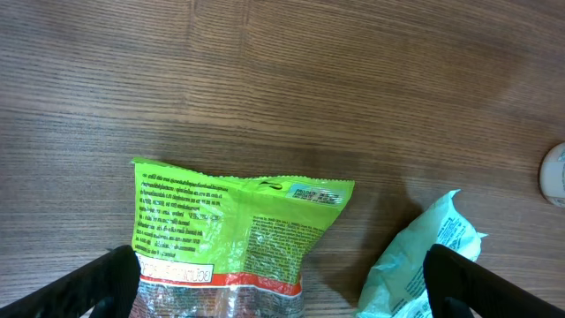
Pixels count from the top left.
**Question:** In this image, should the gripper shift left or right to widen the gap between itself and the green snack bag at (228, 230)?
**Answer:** right

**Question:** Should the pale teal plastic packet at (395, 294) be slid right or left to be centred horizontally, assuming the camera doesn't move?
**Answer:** left

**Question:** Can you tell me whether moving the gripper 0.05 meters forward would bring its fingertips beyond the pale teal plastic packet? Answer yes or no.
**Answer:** no

